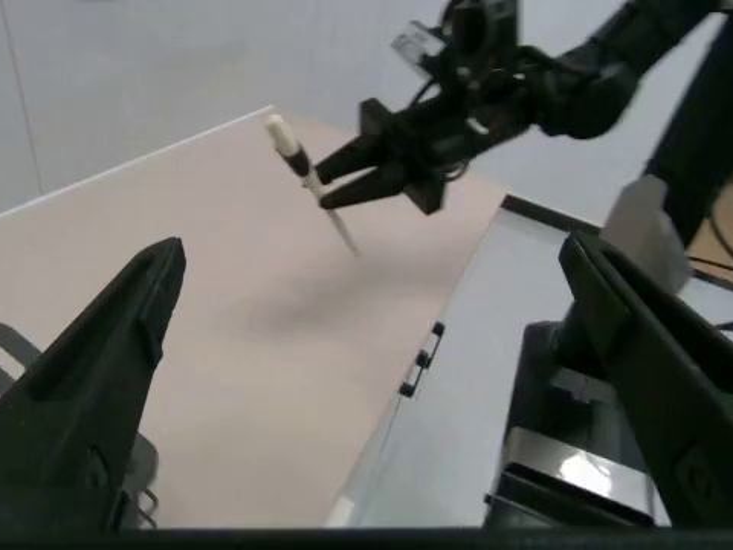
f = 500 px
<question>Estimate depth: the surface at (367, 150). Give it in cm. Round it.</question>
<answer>47 cm.</answer>
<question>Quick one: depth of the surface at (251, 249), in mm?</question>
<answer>714 mm.</answer>
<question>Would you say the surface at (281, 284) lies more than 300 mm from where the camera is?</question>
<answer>Yes.</answer>
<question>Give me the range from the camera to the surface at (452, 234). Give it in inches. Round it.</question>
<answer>34 in.</answer>
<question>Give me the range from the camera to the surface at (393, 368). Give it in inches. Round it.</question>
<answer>23 in.</answer>
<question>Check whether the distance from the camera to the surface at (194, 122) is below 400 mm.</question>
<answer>No.</answer>
